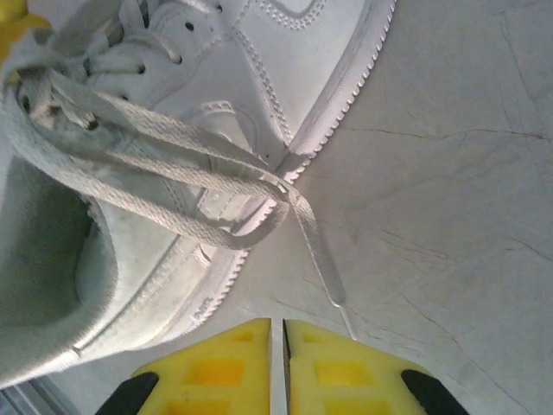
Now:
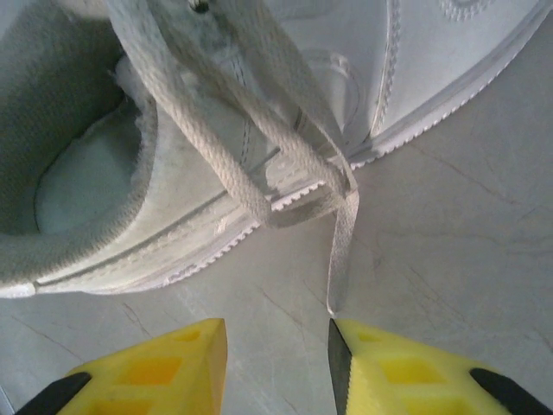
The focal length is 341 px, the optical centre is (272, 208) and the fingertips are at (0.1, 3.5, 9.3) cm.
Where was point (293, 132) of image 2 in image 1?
[205, 172]
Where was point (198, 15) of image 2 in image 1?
[92, 131]
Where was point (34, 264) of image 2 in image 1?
[67, 335]
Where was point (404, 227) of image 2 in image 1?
[364, 198]
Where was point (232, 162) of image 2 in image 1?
[167, 211]
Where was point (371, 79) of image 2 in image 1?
[257, 102]
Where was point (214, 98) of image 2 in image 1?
[130, 175]
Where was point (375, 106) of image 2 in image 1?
[272, 119]
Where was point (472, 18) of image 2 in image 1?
[316, 19]
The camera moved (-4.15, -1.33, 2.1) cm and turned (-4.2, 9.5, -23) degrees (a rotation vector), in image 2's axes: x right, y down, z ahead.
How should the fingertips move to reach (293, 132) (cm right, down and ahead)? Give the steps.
Same point in image 1: (205, 172)
Lens distortion: small
Corrected for the turn = (205, 172) rotated by (4.2, -9.5, 23) degrees = (170, 109)
Parallax in x = 170 − 293 = -123 px
Pixels from centre = 170 − 272 = -102 px
Depth = (focal length × move right − pixels from centre × move ahead) / parallax = (341 × (-4.15) − (-102) × 2.1) / (-123) = (-1415.15 − (-214.2)) / (-123) = -1200.95 / (-123) = 9.8 cm
Right of the camera = (x − centre x) × depth / focal length = (293 − 272) × 9.8 / 341 = 0.6 cm
Down from the camera = (y − centre y) × depth / focal length = (132 − 208) × 9.8 / 341 = -2.2 cm
From the fingertips = (right, down, depth) − fingertips = (0.6, -2.2, 9.8) − (0.1, 3.5, 9.3) = (0.5, -5.7, 0.5) cm
If I closed now, would that point be between the fingertips? no
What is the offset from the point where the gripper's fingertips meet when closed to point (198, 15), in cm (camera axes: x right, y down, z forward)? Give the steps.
Same point in image 1: (92, 131)
Lens distortion: small
Corrected for the turn = (92, 131) rotated by (4.2, -9.5, 23) degrees = (65, 10)
Parallax in x = 65 − 198 = -133 px
Pixels from centre = 65 − 272 = -207 px
Depth = (focal length × move right − pixels from centre × move ahead) / parallax = (341 × (-4.15) − (-207) × 2.1) / (-133) = (-1415.15 − (-434.7)) / (-133) = -980.45 / (-133) = 7.4 cm
Right of the camera = (x − centre x) × depth / focal length = (198 − 272) × 7.4 / 341 = -1.6 cm
Down from the camera = (y − centre y) × depth / focal length = (15 − 208) × 7.4 / 341 = -4.2 cm
From the fingertips = (right, down, depth) − fingertips = (-1.6, -4.2, 7.4) − (0.1, 3.5, 9.3) = (-1.7, -7.7, -1.9) cm
If I closed now, would that point be between the fingertips? no
